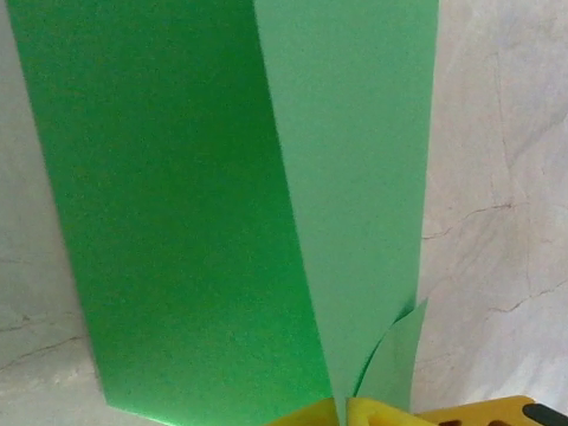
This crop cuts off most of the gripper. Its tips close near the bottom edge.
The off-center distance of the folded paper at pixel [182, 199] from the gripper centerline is 29 mm to the left.
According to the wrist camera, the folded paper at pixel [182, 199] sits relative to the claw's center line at 44 mm up.
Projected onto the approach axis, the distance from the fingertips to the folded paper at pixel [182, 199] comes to 10 mm.
